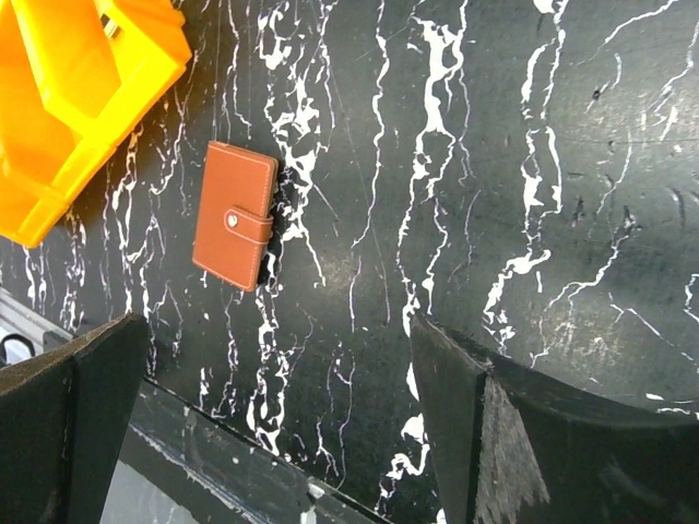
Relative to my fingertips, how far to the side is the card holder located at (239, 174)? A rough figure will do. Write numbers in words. left thirty-six millimetres
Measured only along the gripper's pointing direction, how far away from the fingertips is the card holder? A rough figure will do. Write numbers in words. two hundred five millimetres
